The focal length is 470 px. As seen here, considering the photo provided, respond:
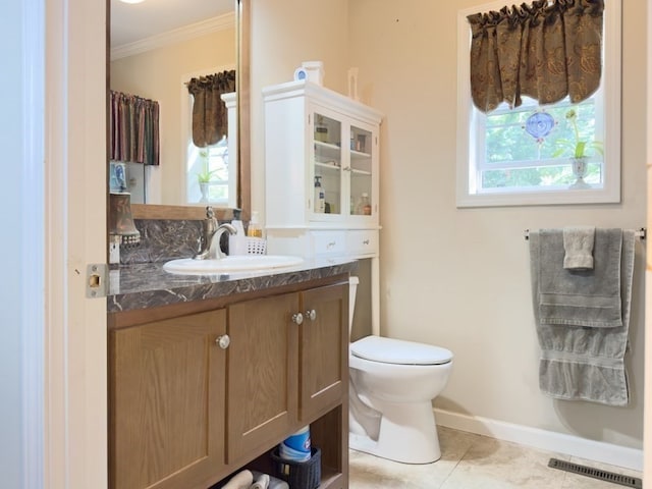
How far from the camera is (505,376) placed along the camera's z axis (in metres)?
2.34

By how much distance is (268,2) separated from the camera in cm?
214

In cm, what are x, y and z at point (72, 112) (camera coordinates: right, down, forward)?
(-37, -19, 69)

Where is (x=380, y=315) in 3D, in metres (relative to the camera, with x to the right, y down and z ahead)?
(0.31, 0.40, 2.66)

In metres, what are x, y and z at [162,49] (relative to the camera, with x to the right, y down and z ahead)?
(-0.60, -0.71, 1.71)

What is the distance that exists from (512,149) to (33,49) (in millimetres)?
2180

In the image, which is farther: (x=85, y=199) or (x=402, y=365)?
(x=402, y=365)

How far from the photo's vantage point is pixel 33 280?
0.67m

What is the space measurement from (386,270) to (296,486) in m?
1.39

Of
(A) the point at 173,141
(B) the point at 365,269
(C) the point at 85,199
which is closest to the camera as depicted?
(C) the point at 85,199

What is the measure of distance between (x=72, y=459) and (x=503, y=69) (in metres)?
2.32

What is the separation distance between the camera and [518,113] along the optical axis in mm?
2342

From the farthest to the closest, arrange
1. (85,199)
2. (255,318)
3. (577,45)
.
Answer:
(577,45)
(255,318)
(85,199)

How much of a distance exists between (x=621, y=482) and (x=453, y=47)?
6.98 ft

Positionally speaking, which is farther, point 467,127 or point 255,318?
point 467,127

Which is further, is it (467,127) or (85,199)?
(467,127)

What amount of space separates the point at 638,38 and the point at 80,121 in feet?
7.44

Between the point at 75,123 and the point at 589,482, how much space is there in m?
2.23

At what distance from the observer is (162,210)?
5.61ft

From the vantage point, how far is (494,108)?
7.65ft

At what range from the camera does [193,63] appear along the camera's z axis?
1846 mm

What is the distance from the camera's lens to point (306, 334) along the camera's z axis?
4.67ft

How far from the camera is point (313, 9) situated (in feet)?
8.05
